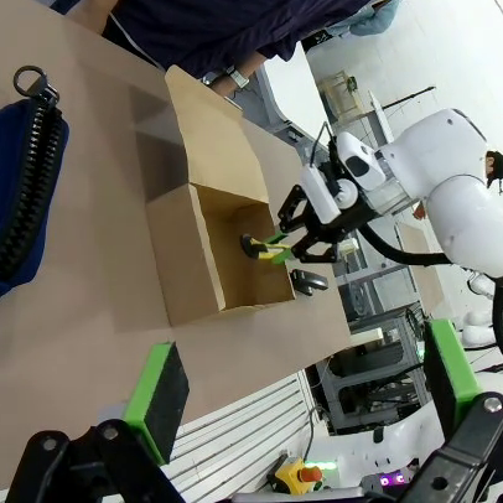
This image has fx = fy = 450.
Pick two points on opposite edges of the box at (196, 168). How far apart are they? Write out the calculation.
Physical size ≈ 40.6 cm
Edge pixels: (171, 68), (231, 309)
Size in the image = √((231 − 171)² + (309 − 68)²) = 248 px
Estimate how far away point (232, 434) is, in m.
0.815
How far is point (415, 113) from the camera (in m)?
4.138
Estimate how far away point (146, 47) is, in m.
0.791
